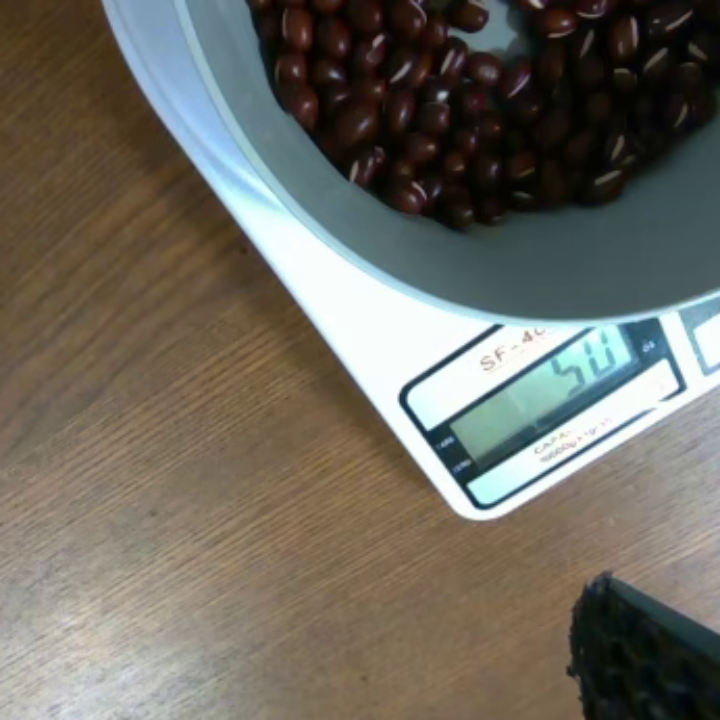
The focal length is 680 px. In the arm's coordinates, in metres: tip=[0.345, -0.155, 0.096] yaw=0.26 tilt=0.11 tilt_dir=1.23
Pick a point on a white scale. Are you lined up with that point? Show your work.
White scale: pixel (506, 400)
Where the gripper would land: (245, 354)
Error right in the picture ~ 0.069 m
Error up in the picture ~ -0.008 m
Picture right, in the arm's axes = (cos(yaw), sin(yaw)) = (cos(0.26), sin(0.26)) = (0.966, 0.257)
Picture up, in the arm's axes = (-sin(yaw), cos(yaw)) = (-0.257, 0.966)
Move = error right * picture right + error up * picture up = 0.069 * (0.966, 0.257) + (-0.008) * (-0.257, 0.966) = (0.069, 0.010) m
Goal = tip + move = (0.345, -0.155) + (0.069, 0.010) = (0.414, -0.145) m
Length of the move = sqrt(0.069**2 + 0.010**2) = 0.070 m
Lined up (within 0.02 m)? 0.070 >= 0.02, so no
